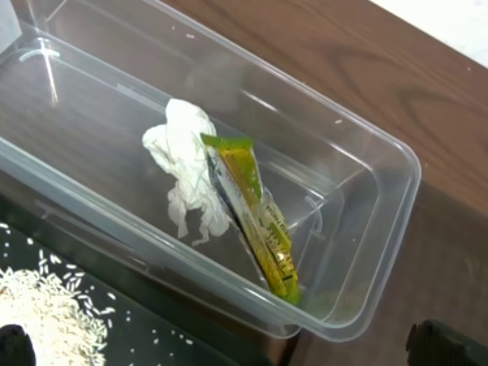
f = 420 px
Is the tool tip left of the crumpled white tissue? Reply YES or NO.
Answer: NO
Is the target, the yellow-green wrapper, left or right of where the fingers are?
Answer: The answer is right.
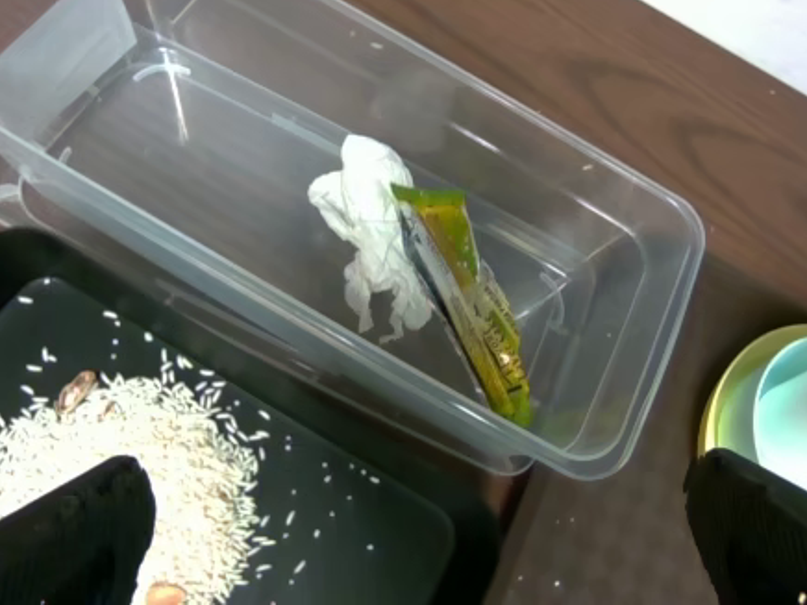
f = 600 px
Is the tool tip left of the tissue located at 365,243? Reply YES or NO.
Answer: NO
Is the target, the black tray located at 372,513, left or right of where the fingers are?
Answer: The answer is left.
